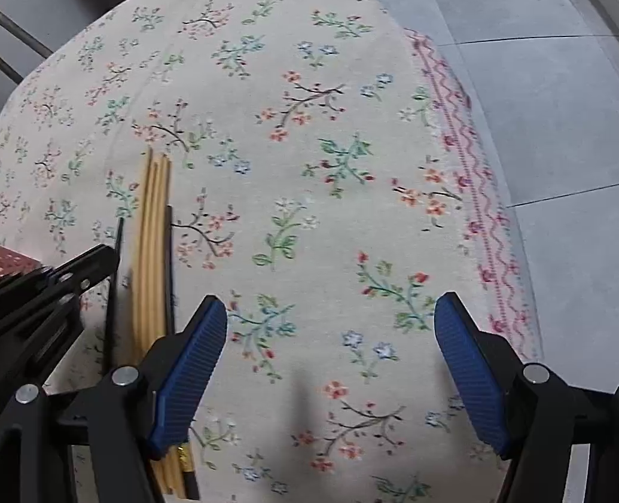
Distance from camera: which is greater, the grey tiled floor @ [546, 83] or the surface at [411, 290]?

the grey tiled floor @ [546, 83]

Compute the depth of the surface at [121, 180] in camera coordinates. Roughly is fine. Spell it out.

twenty-seven centimetres

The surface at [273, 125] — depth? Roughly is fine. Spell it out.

twenty-three centimetres

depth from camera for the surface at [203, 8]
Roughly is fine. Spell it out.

twenty-nine centimetres

